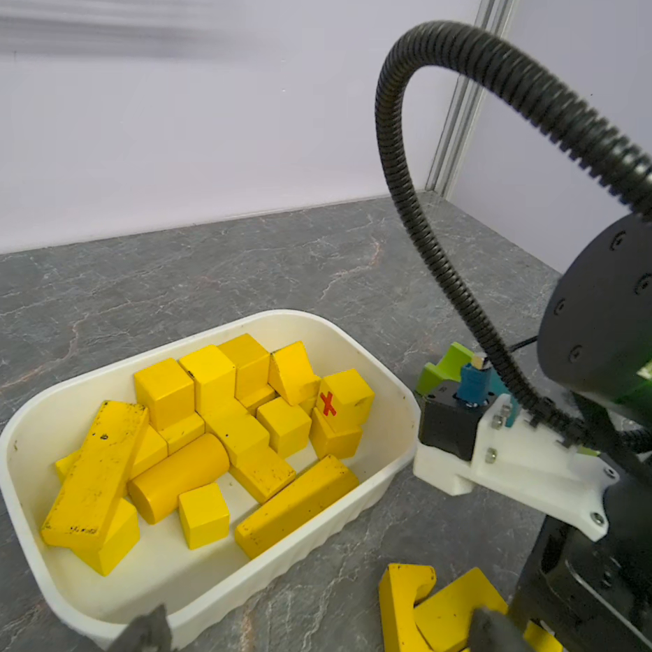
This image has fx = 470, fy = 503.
Question: To slide the smooth white plastic tub @ [122, 599] away from the centre of the photo, which side of it should you push on, left or right?
1) right
2) left
Answer: 1

Question: With x growing to the right, is centre_x minus the long yellow block @ [75, 527]'s x greater than zero?
1) yes
2) no
Answer: 1

Question: If the smooth white plastic tub @ [122, 599] had to be moved to sit on the centre marker, should it go left or right?
1) right
2) left
Answer: 1

